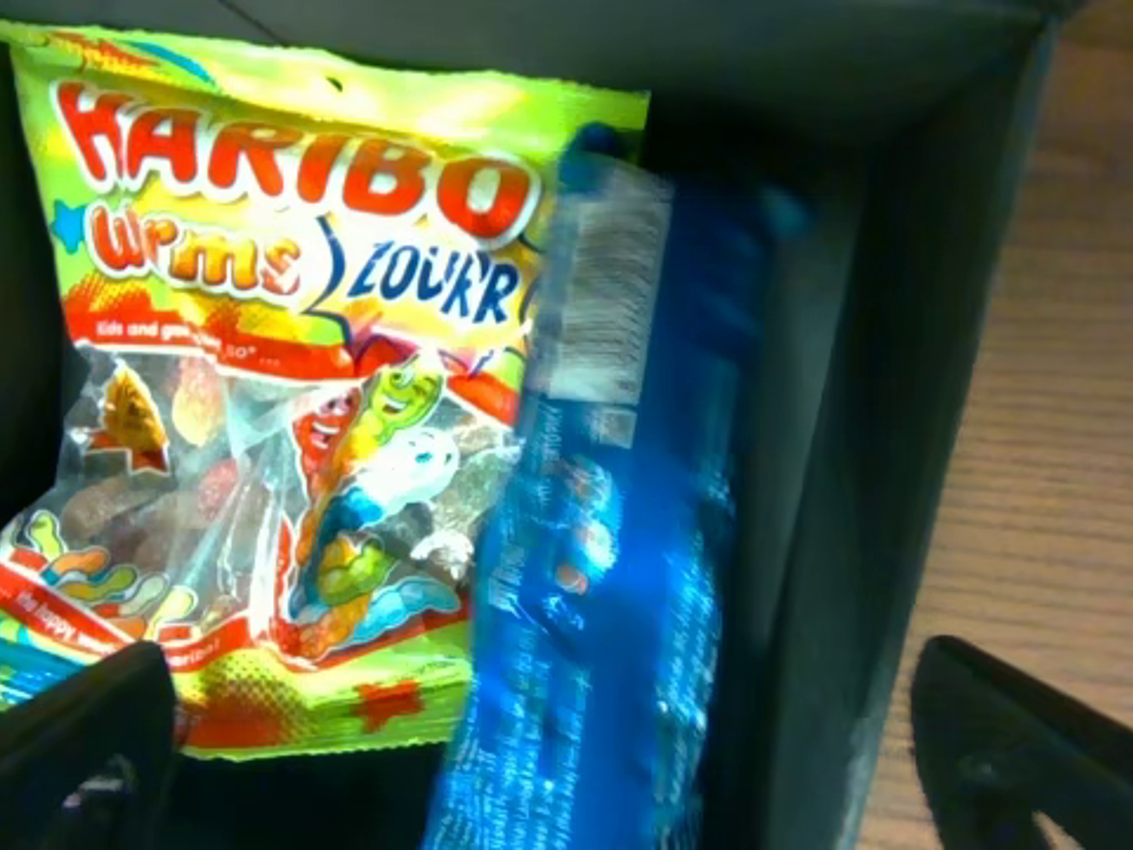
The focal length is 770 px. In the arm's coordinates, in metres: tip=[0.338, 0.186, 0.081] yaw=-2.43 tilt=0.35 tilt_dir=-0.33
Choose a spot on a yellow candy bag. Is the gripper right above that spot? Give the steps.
Yellow candy bag: pixel (293, 192)
Going straight down, the gripper lands at: (574, 586)
Error right in the image ~ -0.061 m
Error up in the image ~ 0.072 m
Image right, in the arm's axes = (cos(yaw), sin(yaw)) = (cos(-2.43), sin(-2.43)) = (-0.757, -0.653)
Image up, in the arm's axes = (-sin(yaw), cos(yaw)) = (0.653, -0.757)
Move = error right * image right + error up * image up = -0.061 * (-0.757, -0.653) + 0.072 * (0.653, -0.757) = (0.093, -0.015) m
Target = tip + move = (0.338, 0.186) + (0.093, -0.015) = (0.431, 0.171) m
Length of the move = sqrt(0.093**2 + (-0.015)**2) = 0.094 m
Lined up (within 0.02 m)? 0.094 >= 0.02, so no
